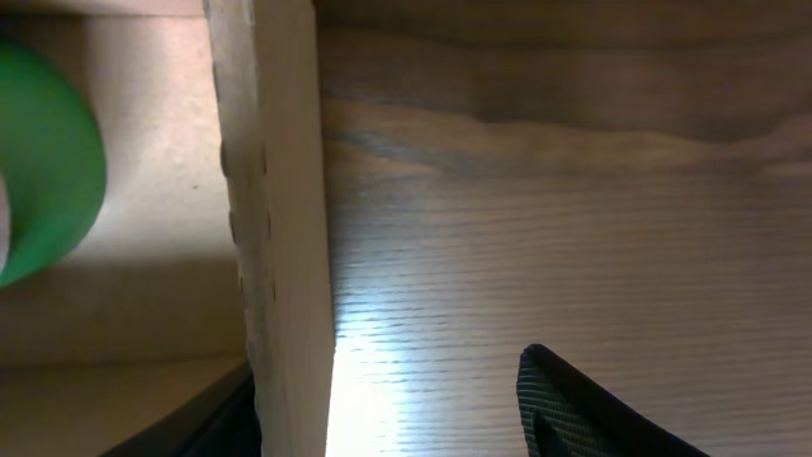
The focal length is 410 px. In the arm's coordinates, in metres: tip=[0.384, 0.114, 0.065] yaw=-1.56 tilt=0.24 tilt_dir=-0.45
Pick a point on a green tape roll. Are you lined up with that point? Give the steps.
Green tape roll: pixel (52, 150)
Going straight down, the gripper lands at: (382, 273)
Offset right in the image ~ -0.094 m
Offset up in the image ~ 0.051 m
Image right, in the arm's axes = (cos(yaw), sin(yaw)) = (cos(-1.56), sin(-1.56)) = (0.011, -1.000)
Image up, in the arm's axes = (-sin(yaw), cos(yaw)) = (1.000, 0.011)
Move = offset right * image right + offset up * image up = -0.094 * (0.011, -1.000) + 0.051 * (1.000, 0.011) = (0.050, 0.095) m
New position = tip + move = (0.384, 0.114) + (0.050, 0.095) = (0.434, 0.209) m
Distance to move = sqrt(0.050**2 + 0.095**2) = 0.107 m
Lined up (within 0.02 m)? 0.107 >= 0.02, so no
